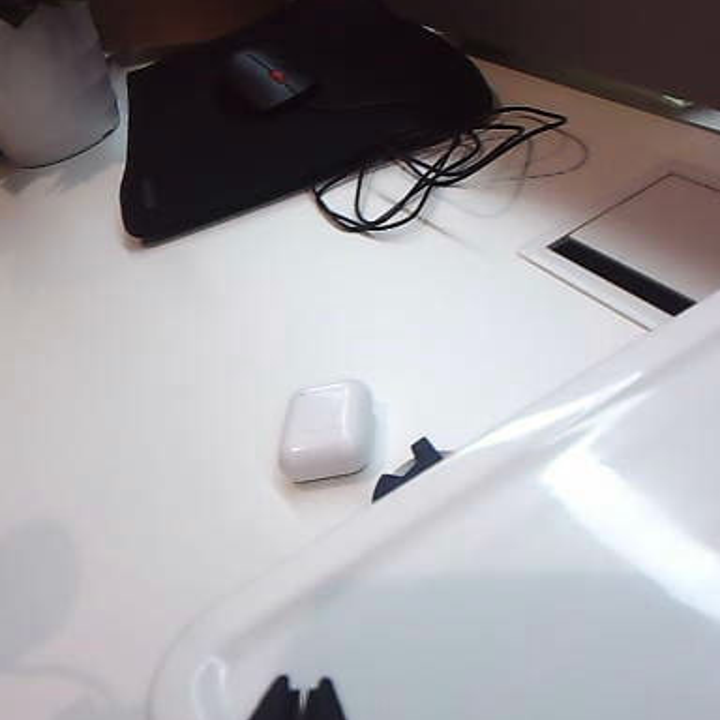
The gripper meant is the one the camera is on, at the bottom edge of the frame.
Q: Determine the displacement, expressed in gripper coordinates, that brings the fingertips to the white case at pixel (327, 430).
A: left 2.4cm; down 14.6cm; forward 26.4cm
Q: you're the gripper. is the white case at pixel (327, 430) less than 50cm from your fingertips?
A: yes
